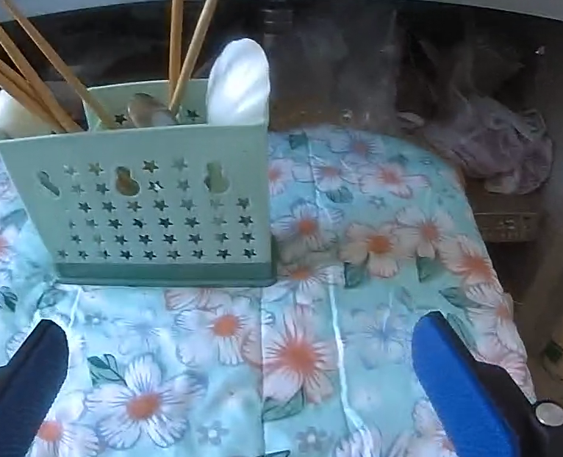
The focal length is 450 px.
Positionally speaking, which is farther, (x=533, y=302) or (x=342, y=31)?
(x=533, y=302)

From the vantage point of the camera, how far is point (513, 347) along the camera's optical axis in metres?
0.299

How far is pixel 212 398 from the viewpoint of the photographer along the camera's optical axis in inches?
10.08

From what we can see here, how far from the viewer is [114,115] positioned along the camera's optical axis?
0.993 ft

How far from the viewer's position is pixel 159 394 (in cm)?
25.5

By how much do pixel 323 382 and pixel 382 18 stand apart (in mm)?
509

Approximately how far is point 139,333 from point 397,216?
0.786 feet

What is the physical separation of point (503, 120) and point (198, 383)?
569mm

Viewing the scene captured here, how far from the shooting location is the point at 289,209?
15.61 inches

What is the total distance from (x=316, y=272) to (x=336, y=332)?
0.053 metres

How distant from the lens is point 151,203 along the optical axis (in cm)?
28.8

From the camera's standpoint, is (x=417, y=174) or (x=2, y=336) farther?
(x=417, y=174)

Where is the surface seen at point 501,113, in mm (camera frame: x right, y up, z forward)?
(330, 164, 600)

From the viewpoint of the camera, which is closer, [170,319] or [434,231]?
[170,319]

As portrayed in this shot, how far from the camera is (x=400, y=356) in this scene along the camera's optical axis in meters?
0.289

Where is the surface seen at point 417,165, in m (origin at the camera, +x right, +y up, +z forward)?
(0.147, 0.066, 0.469)

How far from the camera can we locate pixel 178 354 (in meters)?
0.274

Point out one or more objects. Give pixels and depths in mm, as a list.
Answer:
- mint-green perforated utensil caddy (162, 200): 291 mm
